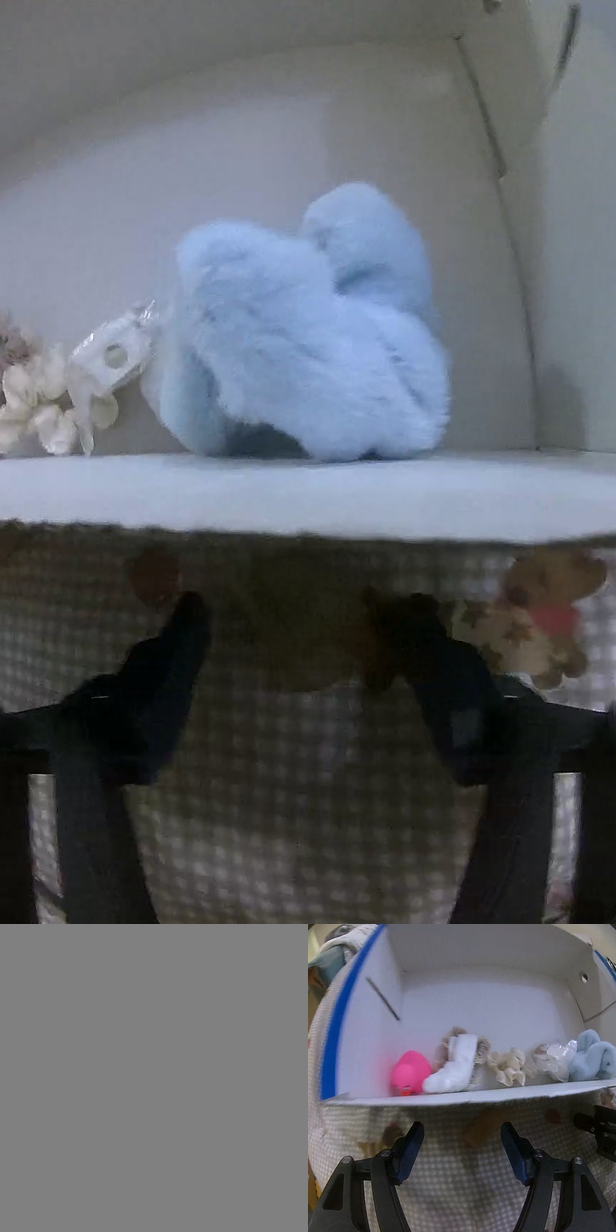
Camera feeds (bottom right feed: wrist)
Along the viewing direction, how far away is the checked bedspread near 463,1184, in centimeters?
Looks like 11.8cm.
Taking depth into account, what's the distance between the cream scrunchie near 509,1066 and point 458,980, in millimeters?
They're about 159mm apart.
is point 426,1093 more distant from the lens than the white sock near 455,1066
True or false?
False.
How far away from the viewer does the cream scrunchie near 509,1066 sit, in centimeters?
Maybe 15.3cm.
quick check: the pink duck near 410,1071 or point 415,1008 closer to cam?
The nearer one is the pink duck near 410,1071.
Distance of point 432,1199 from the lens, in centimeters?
I'd estimate 10.6cm.
